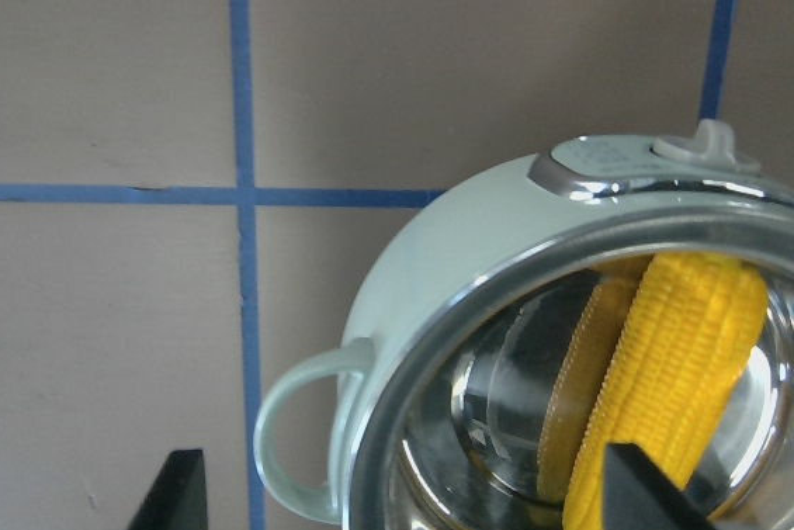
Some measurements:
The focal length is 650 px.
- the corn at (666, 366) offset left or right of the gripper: Right 11.7 centimetres.
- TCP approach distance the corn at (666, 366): 10.3 centimetres.
